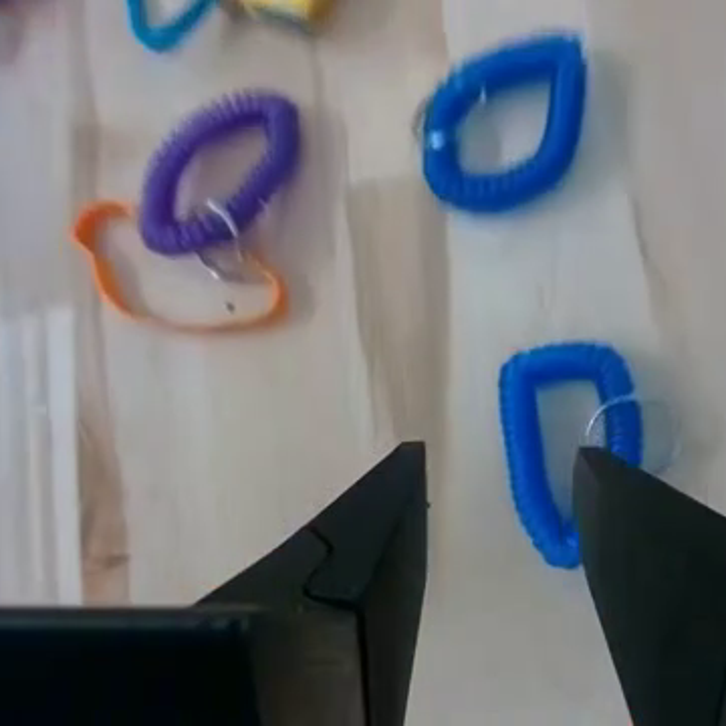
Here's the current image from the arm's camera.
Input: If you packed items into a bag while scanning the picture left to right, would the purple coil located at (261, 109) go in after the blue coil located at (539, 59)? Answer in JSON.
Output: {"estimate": "no"}
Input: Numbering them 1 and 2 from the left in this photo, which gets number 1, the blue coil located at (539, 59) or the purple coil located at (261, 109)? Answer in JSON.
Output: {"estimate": "the purple coil"}
